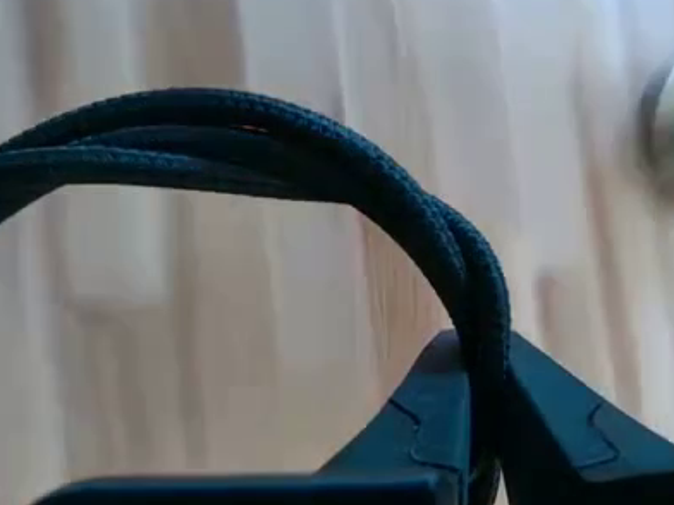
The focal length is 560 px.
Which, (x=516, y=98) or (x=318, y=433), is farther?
(x=516, y=98)

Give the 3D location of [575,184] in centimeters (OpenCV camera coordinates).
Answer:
(13.4, -3.9, 29.8)

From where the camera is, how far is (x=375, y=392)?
26.7cm

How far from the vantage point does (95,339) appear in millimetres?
248

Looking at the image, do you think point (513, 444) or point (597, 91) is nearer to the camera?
point (513, 444)

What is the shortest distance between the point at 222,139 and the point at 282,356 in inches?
7.13

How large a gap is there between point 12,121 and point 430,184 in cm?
18.1

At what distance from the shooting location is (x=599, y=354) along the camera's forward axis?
29.2 centimetres

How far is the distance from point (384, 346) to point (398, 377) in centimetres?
1.7

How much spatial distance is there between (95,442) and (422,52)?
23.4 cm

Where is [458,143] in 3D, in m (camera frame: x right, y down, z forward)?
(0.064, -0.057, 0.286)

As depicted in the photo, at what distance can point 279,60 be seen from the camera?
27.2cm

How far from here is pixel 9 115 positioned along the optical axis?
249mm

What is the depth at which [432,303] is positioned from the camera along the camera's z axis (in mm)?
276

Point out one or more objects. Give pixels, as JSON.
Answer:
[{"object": "cable", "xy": [217, 138]}]

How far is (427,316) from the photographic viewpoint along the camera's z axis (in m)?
0.275

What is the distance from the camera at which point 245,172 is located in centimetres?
9.2

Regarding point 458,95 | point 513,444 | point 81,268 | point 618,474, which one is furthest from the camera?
point 458,95
